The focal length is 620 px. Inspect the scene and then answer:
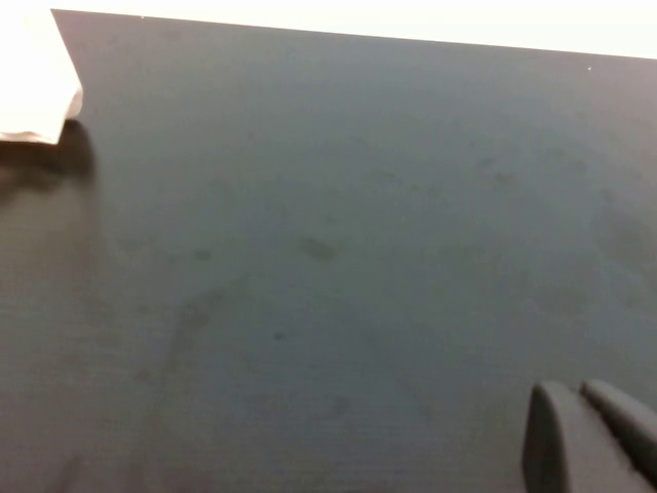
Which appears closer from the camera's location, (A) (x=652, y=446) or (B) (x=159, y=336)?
(A) (x=652, y=446)

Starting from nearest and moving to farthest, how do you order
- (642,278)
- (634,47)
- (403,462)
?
(403,462), (642,278), (634,47)

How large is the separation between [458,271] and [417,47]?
0.234 meters

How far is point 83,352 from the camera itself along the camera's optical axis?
0.233m

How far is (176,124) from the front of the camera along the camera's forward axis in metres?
0.344

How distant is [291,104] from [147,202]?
125mm

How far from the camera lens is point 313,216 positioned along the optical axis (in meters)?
0.306

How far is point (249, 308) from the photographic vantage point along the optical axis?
0.258 m

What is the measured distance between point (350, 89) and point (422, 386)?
0.227m

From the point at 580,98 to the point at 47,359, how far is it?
38.7cm

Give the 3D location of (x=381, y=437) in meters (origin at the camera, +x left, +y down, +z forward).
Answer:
(-0.022, 0.066, 0.223)

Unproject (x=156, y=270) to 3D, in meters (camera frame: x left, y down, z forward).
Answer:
(0.070, 0.007, 0.266)

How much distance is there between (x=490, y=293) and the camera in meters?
0.284

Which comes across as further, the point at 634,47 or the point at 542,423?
the point at 634,47

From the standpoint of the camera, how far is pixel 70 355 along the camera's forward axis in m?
0.231

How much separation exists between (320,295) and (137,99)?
6.84 inches

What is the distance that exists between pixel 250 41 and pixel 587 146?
0.233m

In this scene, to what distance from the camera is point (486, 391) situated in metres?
0.243

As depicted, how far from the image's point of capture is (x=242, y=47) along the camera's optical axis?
420mm

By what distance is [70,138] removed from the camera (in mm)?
323

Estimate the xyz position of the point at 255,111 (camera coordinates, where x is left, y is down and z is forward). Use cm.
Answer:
(3.8, -8.4, 36.7)

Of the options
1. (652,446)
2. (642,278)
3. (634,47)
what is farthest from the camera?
(634,47)
